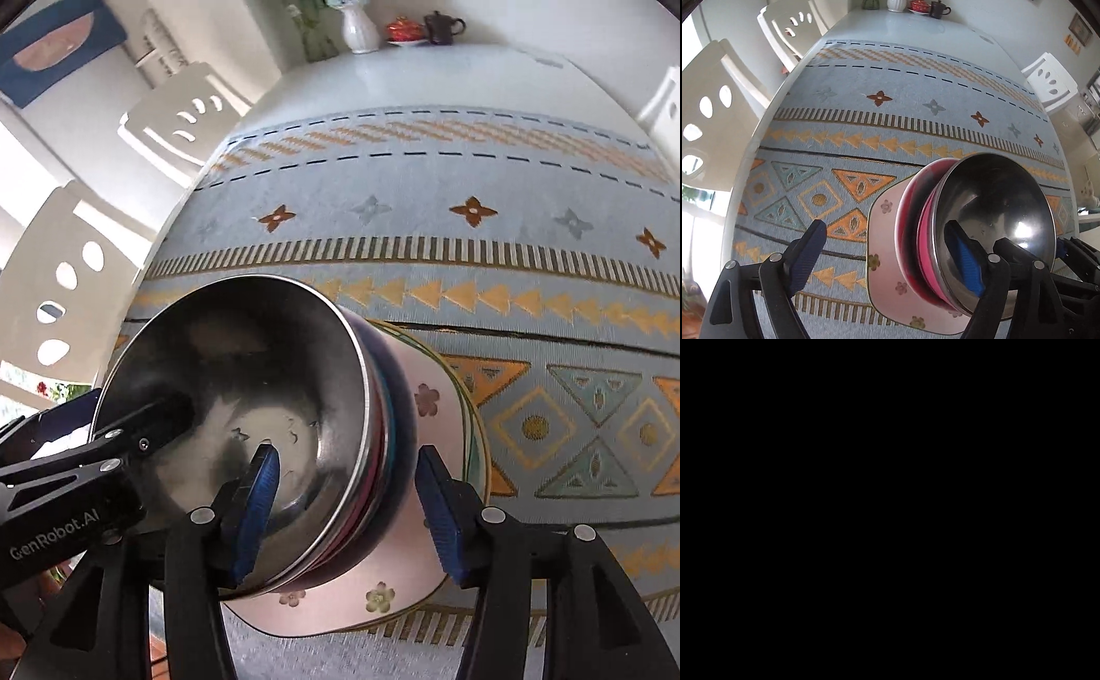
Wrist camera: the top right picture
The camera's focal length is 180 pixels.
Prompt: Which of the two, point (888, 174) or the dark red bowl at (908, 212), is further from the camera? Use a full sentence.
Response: Between the dark red bowl at (908, 212) and point (888, 174), the one that lies farther from the camera is point (888, 174).

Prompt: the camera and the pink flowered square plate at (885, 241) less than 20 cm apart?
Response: Yep

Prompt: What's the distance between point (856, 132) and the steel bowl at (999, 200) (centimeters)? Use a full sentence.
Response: Measured in 3D, the distance from point (856, 132) to the steel bowl at (999, 200) is 20.9 cm.

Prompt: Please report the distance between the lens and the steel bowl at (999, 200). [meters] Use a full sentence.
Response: In this image, the depth of the steel bowl at (999, 200) is roughly 0.134 m.

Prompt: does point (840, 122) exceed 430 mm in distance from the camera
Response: Nope

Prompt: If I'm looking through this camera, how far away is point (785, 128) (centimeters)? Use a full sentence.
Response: The z-distance from the camera to point (785, 128) is 24.3 cm.

